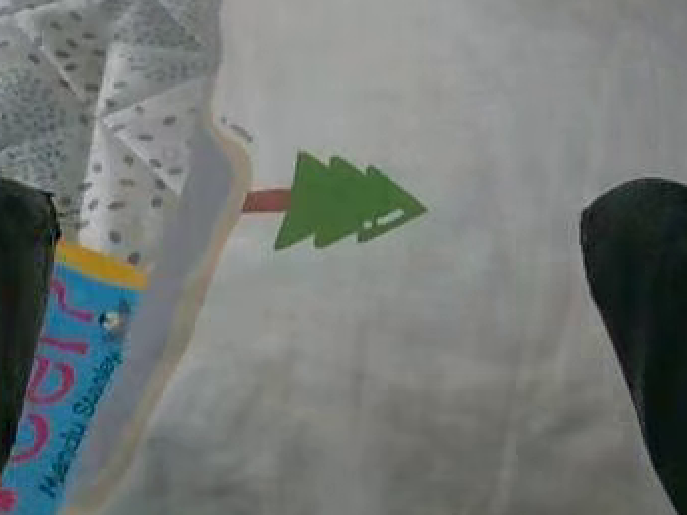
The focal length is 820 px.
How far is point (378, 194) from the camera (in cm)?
26.6
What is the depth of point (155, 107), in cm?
48.2
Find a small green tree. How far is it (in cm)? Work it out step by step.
Location: (332, 204)
Edges: (246, 200), (416, 200)
Apparent size = 416 − 246 = 170 px
Real size ≈ 5.7 cm
Depth = focal length × real size ÷ apparent size = 820 × 5.7 ÷ 170 = 27.5 cm
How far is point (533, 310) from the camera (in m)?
0.24
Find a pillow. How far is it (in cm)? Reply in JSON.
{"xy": [503, 9], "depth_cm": 30.8}
